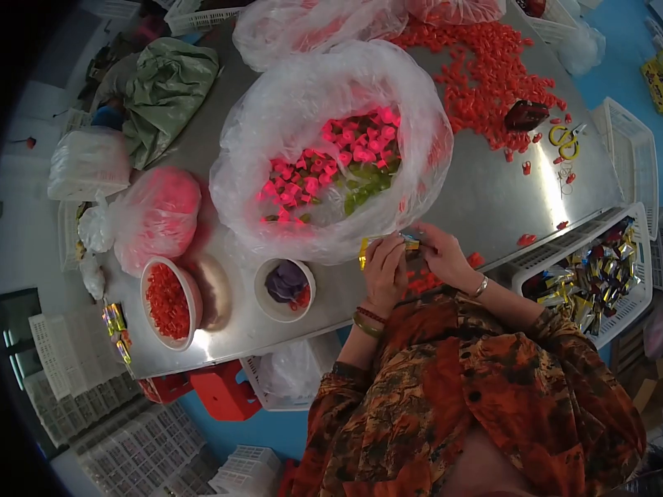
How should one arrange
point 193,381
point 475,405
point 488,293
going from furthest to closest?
point 193,381 → point 488,293 → point 475,405

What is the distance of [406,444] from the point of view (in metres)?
0.18

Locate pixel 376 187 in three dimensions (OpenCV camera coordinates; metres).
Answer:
(0.106, -0.146, 0.593)

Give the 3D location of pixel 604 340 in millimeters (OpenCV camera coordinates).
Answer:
(820, 292, 399)

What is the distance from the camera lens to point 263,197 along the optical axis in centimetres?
66.6

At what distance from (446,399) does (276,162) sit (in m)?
0.62

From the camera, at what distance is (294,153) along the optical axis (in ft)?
1.82

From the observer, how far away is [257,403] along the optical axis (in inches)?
43.25

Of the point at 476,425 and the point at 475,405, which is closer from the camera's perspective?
the point at 476,425

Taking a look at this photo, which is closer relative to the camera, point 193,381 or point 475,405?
point 475,405

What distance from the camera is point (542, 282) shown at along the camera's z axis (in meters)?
0.54

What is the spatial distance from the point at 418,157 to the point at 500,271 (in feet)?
1.52

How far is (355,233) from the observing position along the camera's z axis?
2.009 feet

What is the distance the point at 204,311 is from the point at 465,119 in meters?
0.98

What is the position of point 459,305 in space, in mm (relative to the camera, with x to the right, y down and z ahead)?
(218, 100, 393)

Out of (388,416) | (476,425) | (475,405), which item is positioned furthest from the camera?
(388,416)

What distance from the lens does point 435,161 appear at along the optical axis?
48.8 centimetres

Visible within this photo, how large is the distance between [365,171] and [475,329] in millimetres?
437

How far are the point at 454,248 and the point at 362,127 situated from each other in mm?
392

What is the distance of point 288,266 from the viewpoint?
65.0cm

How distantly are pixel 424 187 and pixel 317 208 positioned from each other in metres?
0.27

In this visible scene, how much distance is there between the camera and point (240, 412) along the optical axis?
992 mm

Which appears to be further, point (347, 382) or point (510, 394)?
point (347, 382)
